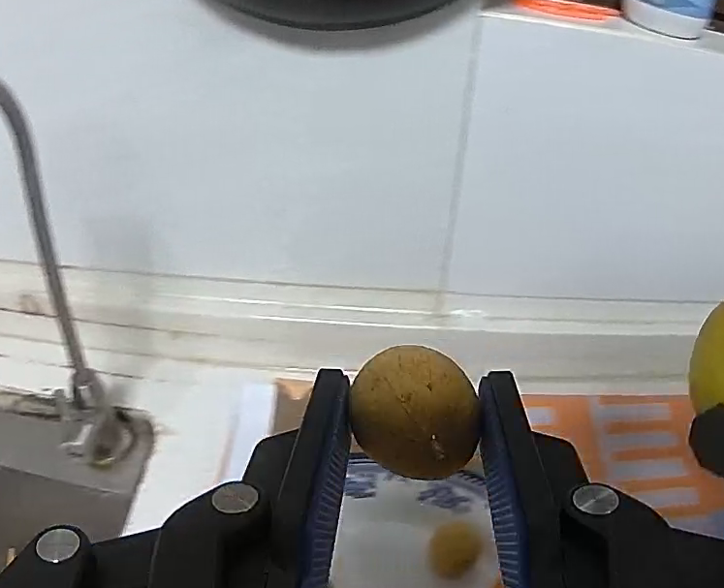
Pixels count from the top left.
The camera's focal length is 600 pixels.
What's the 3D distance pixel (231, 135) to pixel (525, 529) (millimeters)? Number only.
308

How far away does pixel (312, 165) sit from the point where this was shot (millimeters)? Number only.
348

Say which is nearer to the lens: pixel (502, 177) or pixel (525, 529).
pixel (525, 529)

